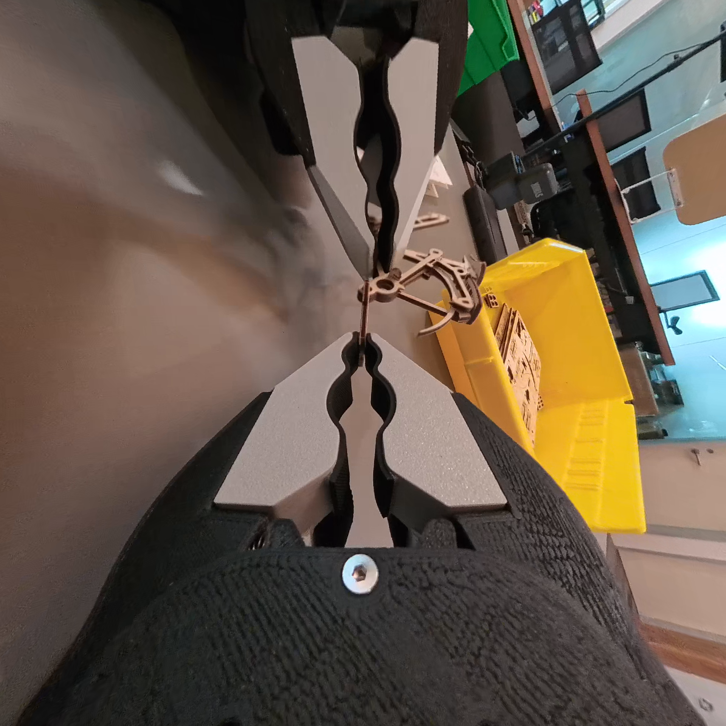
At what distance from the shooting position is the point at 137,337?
0.114 metres

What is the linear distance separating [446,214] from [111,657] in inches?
16.17

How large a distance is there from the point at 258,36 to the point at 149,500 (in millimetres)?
171

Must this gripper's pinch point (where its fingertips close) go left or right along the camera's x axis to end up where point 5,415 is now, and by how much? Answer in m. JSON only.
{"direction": "left", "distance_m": 0.102}

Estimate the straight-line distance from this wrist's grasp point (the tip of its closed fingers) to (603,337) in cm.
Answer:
41.3

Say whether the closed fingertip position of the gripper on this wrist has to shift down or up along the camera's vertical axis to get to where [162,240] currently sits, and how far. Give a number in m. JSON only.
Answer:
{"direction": "up", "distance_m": 0.038}

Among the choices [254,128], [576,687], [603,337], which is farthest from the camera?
[603,337]

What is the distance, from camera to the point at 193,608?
4.6 centimetres

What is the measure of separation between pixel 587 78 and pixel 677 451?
3.683m

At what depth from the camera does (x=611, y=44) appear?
2703mm

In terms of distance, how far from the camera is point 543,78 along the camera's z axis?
1.356m

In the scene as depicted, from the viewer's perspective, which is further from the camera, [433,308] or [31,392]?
[433,308]

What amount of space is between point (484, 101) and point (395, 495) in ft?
2.234

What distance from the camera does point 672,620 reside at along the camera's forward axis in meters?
3.386

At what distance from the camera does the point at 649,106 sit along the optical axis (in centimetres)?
264.0

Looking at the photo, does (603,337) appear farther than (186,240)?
Yes

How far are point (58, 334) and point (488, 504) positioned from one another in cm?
13.6

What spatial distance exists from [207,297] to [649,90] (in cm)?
422.9

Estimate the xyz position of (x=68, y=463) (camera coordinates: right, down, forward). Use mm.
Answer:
(-91, 31, 94)

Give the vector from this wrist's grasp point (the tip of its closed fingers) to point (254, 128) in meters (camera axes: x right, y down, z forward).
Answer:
(-0.063, -0.124, 0.026)

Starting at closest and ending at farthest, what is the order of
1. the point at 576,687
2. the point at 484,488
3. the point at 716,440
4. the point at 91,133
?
the point at 576,687
the point at 484,488
the point at 91,133
the point at 716,440

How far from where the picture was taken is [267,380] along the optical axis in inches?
5.82

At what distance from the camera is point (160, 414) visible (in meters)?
0.113

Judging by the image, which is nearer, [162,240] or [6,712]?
[6,712]

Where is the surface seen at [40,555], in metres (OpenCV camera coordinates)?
(-0.091, 0.054, 0.086)

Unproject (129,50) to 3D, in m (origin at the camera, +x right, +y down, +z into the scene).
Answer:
(-0.105, -0.141, 0.137)

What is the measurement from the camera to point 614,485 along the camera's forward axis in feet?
0.837
